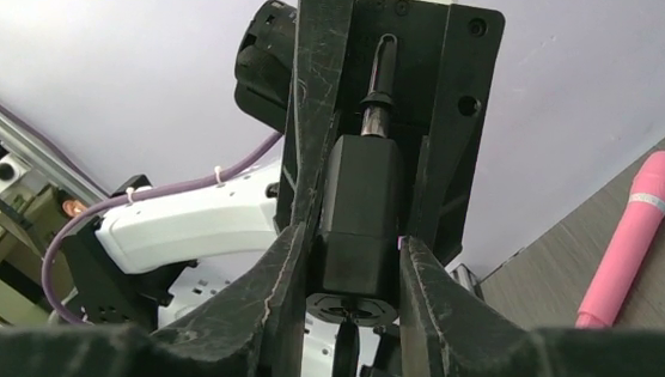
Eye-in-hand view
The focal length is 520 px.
In the real scene, the spot at pixel [293, 19] and the spot at pixel [153, 220] are separated by 7.9 inches, point to point.
The distance separating the spot at pixel [266, 309] and the spot at pixel [209, 180] is roughly 13.2 inches.
Relative to the camera, the spot at pixel [638, 301] sits at a depth of 18.5 inches.
Of the spot at pixel [20, 211] and the spot at pixel [153, 220], nearest the camera position is the spot at pixel [153, 220].
The z-distance from the camera to the spot at pixel [293, 19] is 11.9 inches.
Looking through the camera, the spot at pixel [266, 309] is about 3.5 inches away.
Along the camera's viewing axis, the spot at pixel [209, 180] is 16.2 inches out.
From the viewpoint of this photo, the spot at pixel [116, 147] is 29.8 inches away.
